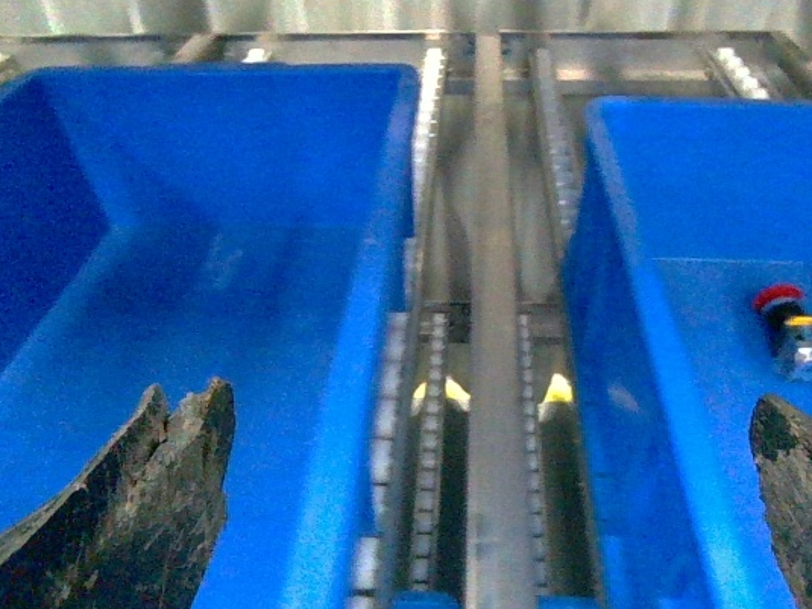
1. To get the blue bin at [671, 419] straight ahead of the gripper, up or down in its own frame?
down
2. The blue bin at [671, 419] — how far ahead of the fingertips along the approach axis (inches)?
4.7
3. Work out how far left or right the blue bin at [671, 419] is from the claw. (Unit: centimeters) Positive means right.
9.1
